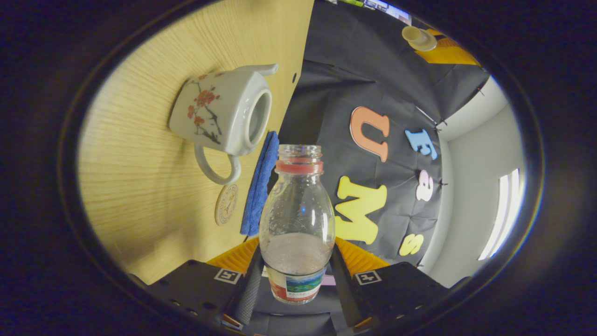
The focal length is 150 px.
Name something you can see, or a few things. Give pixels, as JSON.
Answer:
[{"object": "open teapot", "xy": [223, 116]}, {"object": "desk", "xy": [140, 196]}, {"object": "lid", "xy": [419, 38]}]

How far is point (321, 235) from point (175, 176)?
15.7 centimetres

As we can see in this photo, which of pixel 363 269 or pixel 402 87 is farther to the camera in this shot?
pixel 402 87

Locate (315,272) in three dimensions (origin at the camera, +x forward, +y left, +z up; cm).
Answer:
(9.3, -1.3, -9.1)

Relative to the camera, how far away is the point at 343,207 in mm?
687

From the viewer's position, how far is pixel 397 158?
816mm

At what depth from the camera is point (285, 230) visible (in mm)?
94

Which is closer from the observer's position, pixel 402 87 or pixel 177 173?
pixel 177 173

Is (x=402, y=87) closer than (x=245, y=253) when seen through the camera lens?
No

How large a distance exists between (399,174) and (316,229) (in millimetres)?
931

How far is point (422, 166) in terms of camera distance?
86.1cm

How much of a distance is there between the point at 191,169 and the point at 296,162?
0.458 feet

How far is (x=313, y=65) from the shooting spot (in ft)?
2.60

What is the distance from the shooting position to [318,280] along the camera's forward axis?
0.10m

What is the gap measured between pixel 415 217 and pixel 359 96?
3.344 feet

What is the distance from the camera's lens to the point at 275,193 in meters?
0.11

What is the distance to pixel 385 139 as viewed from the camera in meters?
0.83

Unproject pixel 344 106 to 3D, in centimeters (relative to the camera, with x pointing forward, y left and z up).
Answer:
(79.4, -27.2, 44.0)
